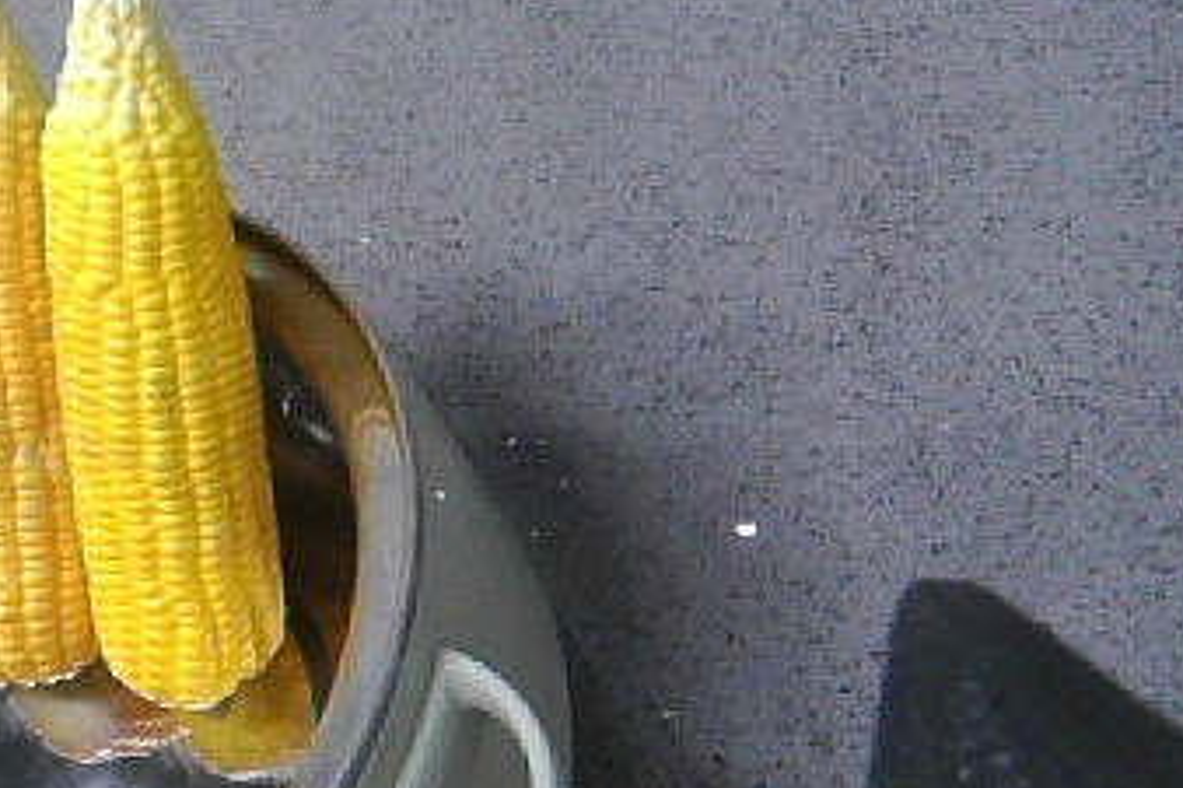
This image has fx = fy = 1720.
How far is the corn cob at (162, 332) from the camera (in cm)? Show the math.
Real span ≈ 4.4 cm
Edge pixels: (56, 345), (251, 322)
Span in the image = √((251 − 56)² + (345 − 322)²) = 196 px
Depth = focal length × real span ÷ span in the image = 1720 × 4.4 ÷ 196 = 38.6 cm
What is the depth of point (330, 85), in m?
0.651
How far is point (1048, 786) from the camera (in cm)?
9.3
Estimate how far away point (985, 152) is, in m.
0.531
